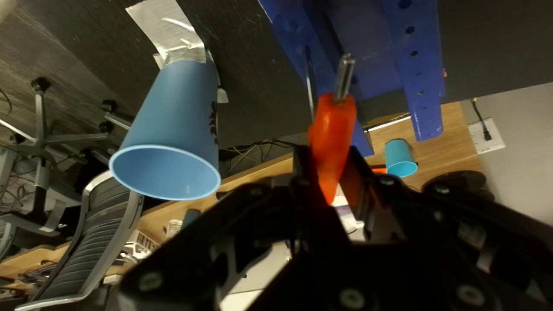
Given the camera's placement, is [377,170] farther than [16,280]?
No

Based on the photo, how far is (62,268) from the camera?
1.291 meters

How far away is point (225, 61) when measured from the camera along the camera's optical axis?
0.332 m

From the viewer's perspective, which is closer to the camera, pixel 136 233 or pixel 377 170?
pixel 377 170

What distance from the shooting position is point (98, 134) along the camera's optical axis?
1896 mm

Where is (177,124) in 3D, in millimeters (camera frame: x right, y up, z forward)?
(-79, 26, 250)

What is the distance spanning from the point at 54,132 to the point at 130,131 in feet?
6.949

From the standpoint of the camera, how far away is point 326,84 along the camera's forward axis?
0.253 meters

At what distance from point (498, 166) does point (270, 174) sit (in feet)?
2.807

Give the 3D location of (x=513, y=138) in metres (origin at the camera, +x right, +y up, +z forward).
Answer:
(0.867, 0.070, 1.172)

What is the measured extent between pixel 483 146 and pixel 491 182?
0.450ft

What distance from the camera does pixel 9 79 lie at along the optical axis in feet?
5.341

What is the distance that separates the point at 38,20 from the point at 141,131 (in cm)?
16.7

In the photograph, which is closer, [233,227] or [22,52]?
[233,227]

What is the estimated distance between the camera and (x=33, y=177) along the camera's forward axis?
147.9 centimetres

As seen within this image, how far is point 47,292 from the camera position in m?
1.188

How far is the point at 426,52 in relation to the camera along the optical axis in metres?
0.226
